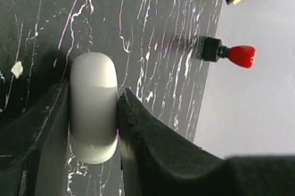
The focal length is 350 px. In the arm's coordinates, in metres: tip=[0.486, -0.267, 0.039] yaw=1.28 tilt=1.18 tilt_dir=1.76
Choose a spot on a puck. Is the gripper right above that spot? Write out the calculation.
Puck: pixel (93, 130)
Going straight down, the gripper lands at: (51, 81)
Offset right in the image ≈ -0.014 m (measured in the arm's xy plane; from this camera angle, the point appears right of the landing spot)
Offset up in the image ≈ -0.007 m
Image right, in the arm's axes = (cos(yaw), sin(yaw)) = (cos(1.28), sin(1.28)) = (0.287, 0.958)
Image up, in the arm's axes = (-sin(yaw), cos(yaw)) = (-0.958, 0.287)
Move = offset right · image right + offset up · image up = -0.014 · (0.287, 0.958) + (-0.007) · (-0.958, 0.287) = (0.003, -0.015) m
New position = tip + move = (0.486, -0.267) + (0.003, -0.015) = (0.489, -0.282) m
Length of the move = √(0.003² + (-0.015)²) = 0.015 m
Lined up (within 0.02 m)? 0.015 < 0.02, so yes
